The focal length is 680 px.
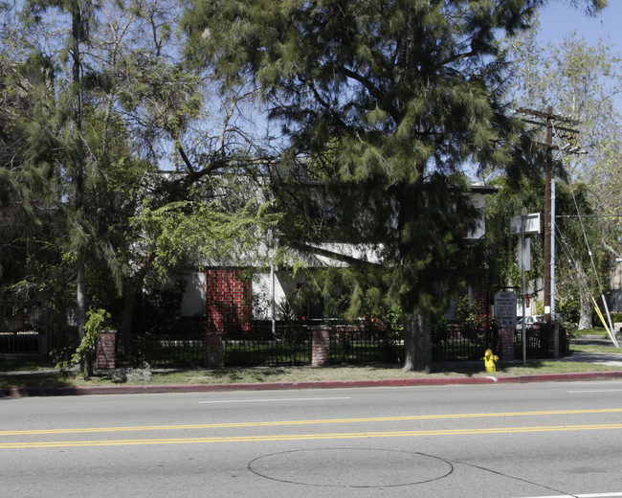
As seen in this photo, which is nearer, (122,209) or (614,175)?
(122,209)

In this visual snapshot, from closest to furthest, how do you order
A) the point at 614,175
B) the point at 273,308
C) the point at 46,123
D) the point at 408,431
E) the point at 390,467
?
the point at 390,467 → the point at 408,431 → the point at 46,123 → the point at 273,308 → the point at 614,175

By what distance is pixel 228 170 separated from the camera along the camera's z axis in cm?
1753

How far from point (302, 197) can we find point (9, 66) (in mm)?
7782

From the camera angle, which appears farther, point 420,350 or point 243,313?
point 243,313

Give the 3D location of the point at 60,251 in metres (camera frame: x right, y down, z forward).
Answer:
(-6.35, 0.06, 17.25)

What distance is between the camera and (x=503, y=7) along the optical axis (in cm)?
1642

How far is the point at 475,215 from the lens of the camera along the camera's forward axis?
56.1 ft

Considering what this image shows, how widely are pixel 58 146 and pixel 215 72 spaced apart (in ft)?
14.0

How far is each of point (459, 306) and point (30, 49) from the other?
17.9 meters

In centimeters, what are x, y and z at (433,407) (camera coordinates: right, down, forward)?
(217, 279, 1199)

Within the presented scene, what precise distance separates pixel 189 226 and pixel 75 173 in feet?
9.44

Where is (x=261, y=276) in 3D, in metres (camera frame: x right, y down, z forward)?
(-2.00, 1.11, 27.55)

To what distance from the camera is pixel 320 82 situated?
16844 millimetres

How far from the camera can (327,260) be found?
24.6 m

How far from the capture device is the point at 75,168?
50.5 feet

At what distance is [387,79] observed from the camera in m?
17.1

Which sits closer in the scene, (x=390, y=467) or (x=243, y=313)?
(x=390, y=467)

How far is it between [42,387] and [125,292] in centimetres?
362

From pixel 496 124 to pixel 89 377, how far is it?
11705mm

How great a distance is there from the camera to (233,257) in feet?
57.9

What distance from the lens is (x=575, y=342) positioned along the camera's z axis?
107ft

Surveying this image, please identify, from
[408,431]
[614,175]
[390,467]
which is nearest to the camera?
[390,467]
